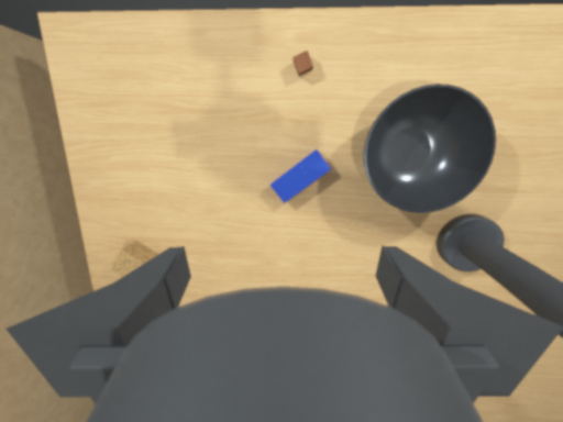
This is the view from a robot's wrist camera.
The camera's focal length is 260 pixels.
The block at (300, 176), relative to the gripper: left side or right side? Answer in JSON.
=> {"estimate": "right"}
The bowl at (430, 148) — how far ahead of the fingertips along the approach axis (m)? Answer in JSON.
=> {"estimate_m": 0.284}
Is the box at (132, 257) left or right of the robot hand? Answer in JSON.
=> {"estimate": "left"}
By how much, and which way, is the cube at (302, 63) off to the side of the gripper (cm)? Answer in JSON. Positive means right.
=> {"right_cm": 2.7}
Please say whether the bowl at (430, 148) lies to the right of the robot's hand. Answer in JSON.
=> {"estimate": true}
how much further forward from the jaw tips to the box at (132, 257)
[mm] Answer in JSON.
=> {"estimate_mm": 236}
